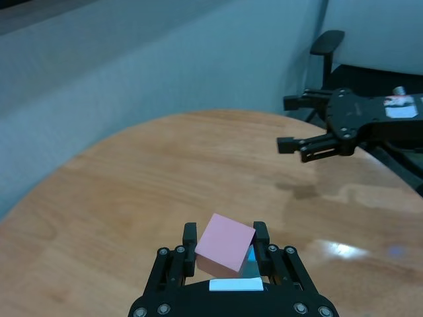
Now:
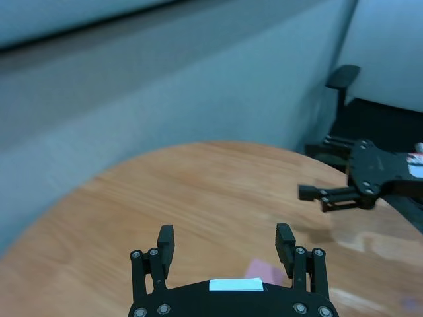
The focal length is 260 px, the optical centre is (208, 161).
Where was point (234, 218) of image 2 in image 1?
[219, 183]
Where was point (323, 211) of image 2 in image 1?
[303, 161]
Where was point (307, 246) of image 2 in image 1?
[292, 202]
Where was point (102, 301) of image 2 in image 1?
[91, 271]
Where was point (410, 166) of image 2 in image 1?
[387, 109]
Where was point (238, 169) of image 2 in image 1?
[221, 135]
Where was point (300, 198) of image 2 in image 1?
[280, 151]
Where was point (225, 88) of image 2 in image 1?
[206, 58]
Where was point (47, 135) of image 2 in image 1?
[19, 113]
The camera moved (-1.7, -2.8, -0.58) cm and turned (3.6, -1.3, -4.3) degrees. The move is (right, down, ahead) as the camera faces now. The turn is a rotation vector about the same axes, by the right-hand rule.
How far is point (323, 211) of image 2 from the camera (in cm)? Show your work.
Same point in image 1: (303, 161)
Lens distortion: small
Corrected for the turn = (303, 161) rotated by (-3.6, 1.3, 4.3) degrees = (309, 185)
Parallax in y = 185 - 211 = -26 px
Pixels from centre = 185 - 161 = 24 px
Depth = (focal length * move down - pixels from centre * move ahead) / parallax = (260 * (-2.8) - 24 * (-0.58)) / (-26) = (-728 - (-13.92)) / (-26) = -714.08 / (-26) = 27.5 cm
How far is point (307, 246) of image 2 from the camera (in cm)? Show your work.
Same point in image 1: (292, 202)
Lens distortion: small
Corrected for the turn = (292, 202) rotated by (-3.6, 1.3, 4.3) degrees = (296, 226)
Parallax in y = 226 - 246 = -20 px
Pixels from centre = 226 - 161 = 65 px
Depth = (focal length * move down - pixels from centre * move ahead) / parallax = (260 * (-2.8) - 65 * (-0.58)) / (-20) = (-728 - (-37.7)) / (-20) = -690.3 / (-20) = 34.5 cm
